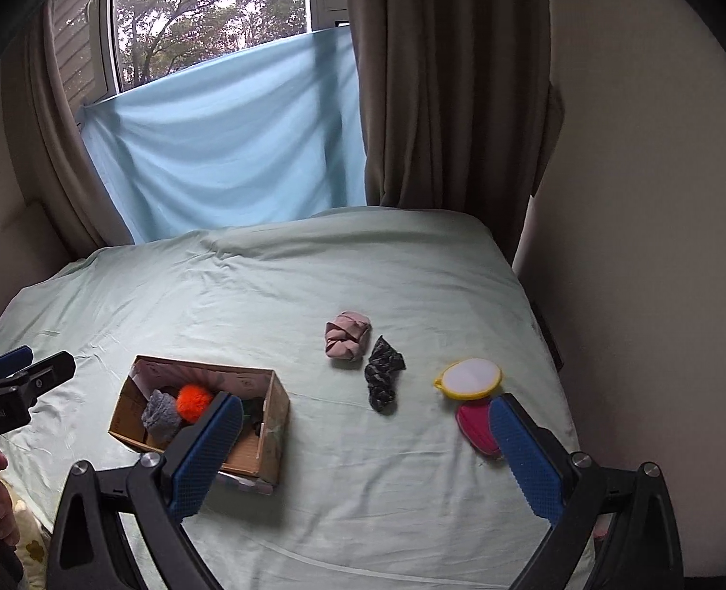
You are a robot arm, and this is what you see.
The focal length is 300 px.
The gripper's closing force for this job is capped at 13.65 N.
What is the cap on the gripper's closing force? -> The closing force is capped at 13.65 N.
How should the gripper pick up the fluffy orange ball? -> Close gently around its middle and lift it straight up so it clears the box walls.
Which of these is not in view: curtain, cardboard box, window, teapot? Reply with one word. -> Teapot
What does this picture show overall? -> Two robot gripper arms reach over a bed with a pale green sheet, where an open cardboard box and several small soft-looking items lie in front of a curtained window.
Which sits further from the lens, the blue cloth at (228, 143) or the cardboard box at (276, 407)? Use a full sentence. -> When the cardboard box at (276, 407) and the blue cloth at (228, 143) are compared by camera distance, the farther is the blue cloth.
